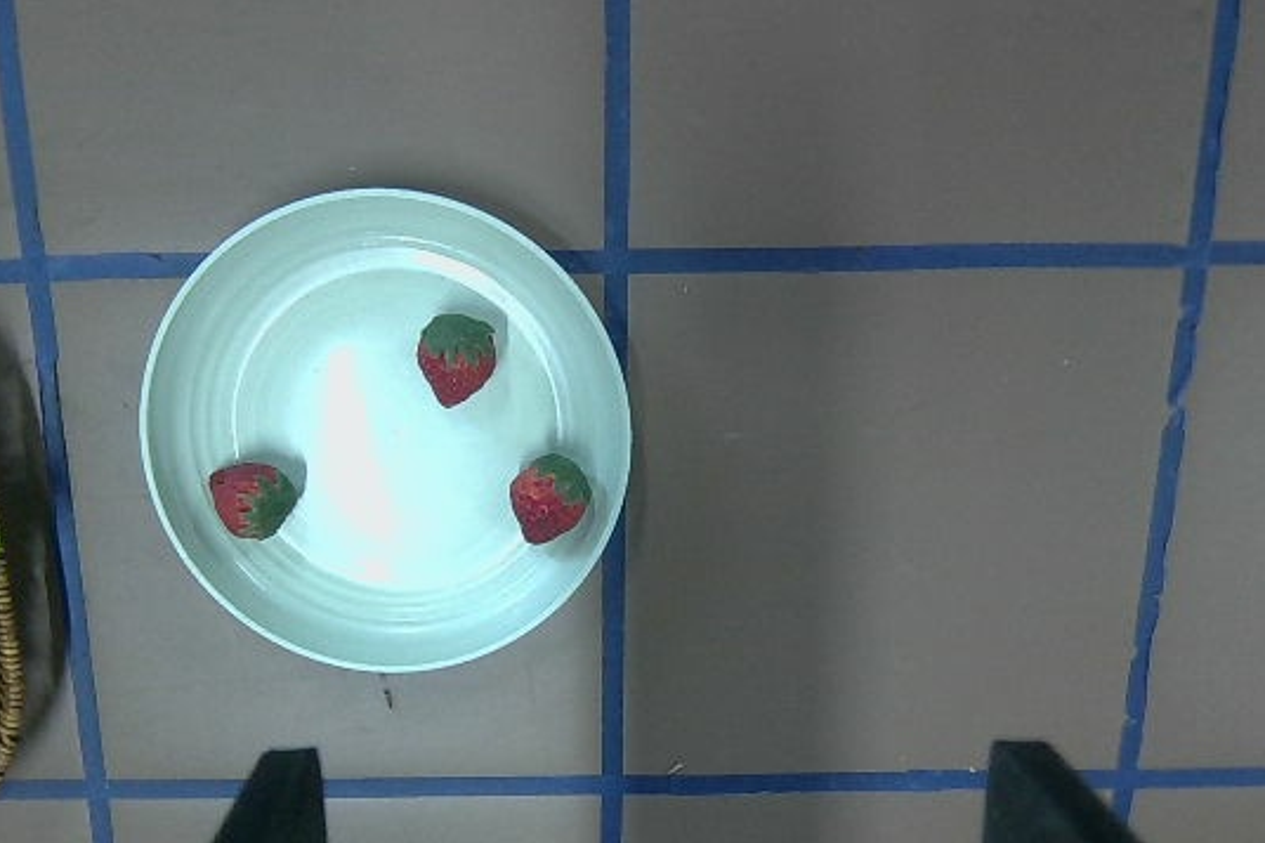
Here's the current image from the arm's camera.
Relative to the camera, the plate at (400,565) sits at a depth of 48 centimetres.
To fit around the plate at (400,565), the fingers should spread 20 centimetres.
